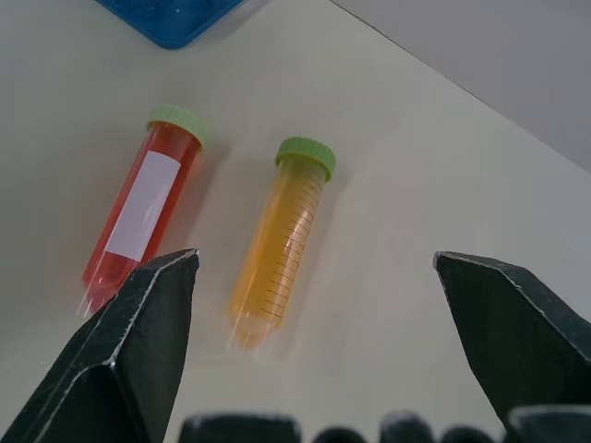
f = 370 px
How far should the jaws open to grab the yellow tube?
~2.6 centimetres
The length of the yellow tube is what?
~11.4 centimetres
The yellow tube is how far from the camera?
~18.4 centimetres
